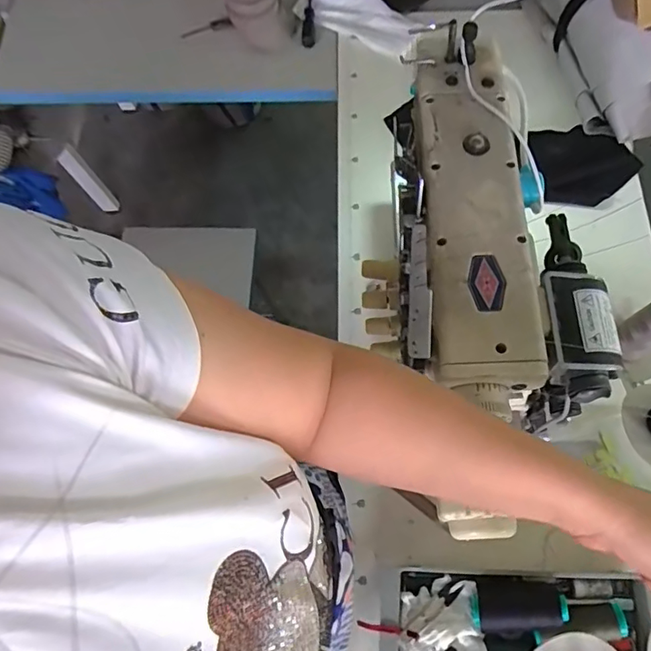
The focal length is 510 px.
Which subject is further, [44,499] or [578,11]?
[578,11]

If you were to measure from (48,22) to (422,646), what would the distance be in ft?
4.309

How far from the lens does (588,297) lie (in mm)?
464

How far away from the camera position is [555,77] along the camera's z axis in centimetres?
95.3

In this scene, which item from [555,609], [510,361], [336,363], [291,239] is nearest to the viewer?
[336,363]

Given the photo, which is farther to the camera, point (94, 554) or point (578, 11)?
point (578, 11)

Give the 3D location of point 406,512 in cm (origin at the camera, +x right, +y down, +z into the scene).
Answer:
(11.9, 26.7, 69.5)

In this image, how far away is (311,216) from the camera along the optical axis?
1969 mm

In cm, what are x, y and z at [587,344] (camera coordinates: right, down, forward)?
(25.0, 1.9, 44.6)

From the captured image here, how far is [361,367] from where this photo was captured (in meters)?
0.358

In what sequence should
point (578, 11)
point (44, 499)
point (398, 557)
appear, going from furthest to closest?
point (578, 11) > point (398, 557) > point (44, 499)

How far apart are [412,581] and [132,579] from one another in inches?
20.33

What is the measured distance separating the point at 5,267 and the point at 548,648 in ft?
1.711

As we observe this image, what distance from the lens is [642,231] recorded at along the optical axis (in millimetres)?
744

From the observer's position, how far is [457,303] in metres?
0.447

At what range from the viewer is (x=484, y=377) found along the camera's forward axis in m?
0.419

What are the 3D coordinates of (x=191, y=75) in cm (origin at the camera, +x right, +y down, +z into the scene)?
(-24.8, -48.5, 108.6)

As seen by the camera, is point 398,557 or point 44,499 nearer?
point 44,499

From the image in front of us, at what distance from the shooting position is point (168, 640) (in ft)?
0.760

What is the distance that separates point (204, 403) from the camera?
0.269m

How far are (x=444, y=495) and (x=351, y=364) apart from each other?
0.367ft

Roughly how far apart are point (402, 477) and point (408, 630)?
378 millimetres

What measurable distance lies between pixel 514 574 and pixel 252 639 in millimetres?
474
